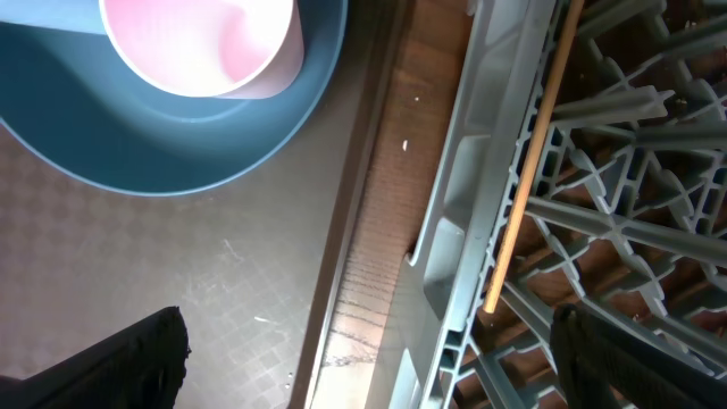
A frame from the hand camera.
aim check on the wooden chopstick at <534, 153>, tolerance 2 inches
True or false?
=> False.
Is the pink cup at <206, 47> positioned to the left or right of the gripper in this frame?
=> left
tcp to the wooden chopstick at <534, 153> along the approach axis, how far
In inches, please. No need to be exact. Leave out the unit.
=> 5
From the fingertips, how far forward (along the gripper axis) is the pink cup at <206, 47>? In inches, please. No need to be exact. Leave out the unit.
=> 6
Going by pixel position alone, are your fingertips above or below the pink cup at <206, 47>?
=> Below.
